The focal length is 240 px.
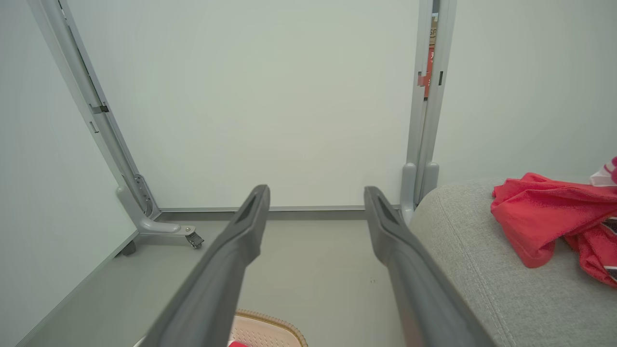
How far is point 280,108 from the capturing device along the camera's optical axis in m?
0.699

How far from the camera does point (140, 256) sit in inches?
32.72

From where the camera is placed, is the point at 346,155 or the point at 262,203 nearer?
the point at 262,203

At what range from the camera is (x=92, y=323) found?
0.619 m

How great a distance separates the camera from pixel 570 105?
593mm

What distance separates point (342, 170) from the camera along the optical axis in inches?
30.21

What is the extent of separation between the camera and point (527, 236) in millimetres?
245

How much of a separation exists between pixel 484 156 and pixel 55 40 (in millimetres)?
1228

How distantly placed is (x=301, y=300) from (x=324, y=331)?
0.098 m

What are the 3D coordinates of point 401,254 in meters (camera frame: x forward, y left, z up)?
(0.074, -0.030, -0.026)

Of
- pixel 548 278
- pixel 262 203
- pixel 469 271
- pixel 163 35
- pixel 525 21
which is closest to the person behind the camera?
pixel 262 203

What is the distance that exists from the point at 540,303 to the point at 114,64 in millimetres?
1042

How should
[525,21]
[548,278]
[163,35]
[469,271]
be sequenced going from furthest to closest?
[163,35] > [525,21] > [469,271] > [548,278]

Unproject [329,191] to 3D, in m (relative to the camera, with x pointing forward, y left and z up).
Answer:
(0.811, -0.077, -0.062)

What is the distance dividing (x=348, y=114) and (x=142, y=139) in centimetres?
69.8

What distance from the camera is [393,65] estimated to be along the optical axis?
2.010 feet

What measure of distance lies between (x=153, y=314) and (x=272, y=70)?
0.739 meters

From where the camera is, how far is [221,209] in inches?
35.59

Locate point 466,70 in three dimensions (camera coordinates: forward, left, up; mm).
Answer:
(595, -409, 266)

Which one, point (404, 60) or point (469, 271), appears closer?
point (469, 271)

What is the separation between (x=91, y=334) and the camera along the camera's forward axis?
23.28 inches

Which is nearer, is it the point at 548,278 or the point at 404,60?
the point at 548,278

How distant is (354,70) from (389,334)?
647 mm
